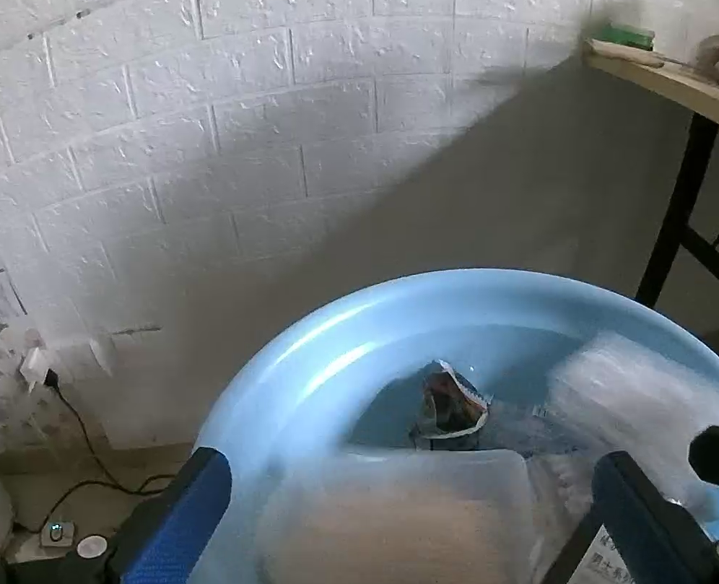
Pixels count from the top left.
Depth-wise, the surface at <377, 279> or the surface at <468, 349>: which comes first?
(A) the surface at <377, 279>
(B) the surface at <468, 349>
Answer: B
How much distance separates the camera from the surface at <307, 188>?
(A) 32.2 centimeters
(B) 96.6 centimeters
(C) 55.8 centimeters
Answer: C
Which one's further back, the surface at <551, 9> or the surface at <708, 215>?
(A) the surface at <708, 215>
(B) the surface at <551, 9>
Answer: A
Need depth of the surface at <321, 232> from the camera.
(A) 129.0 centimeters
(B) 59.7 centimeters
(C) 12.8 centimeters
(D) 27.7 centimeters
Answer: B
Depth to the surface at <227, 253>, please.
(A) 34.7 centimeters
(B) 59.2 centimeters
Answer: B
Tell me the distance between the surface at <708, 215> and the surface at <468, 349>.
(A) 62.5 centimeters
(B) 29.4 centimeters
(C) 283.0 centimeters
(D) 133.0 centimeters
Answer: A
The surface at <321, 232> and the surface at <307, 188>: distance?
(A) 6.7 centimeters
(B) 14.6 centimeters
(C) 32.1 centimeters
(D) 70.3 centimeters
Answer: A
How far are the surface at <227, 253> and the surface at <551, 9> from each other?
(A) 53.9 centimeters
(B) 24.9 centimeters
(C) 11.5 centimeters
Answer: A
